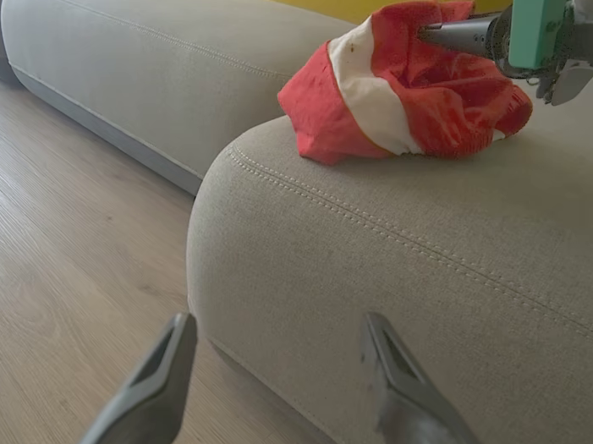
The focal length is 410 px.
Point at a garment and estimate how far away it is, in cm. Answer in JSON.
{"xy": [387, 95], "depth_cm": 31.7}
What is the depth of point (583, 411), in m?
0.259
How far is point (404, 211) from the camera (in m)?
0.325
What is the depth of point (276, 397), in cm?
47.5
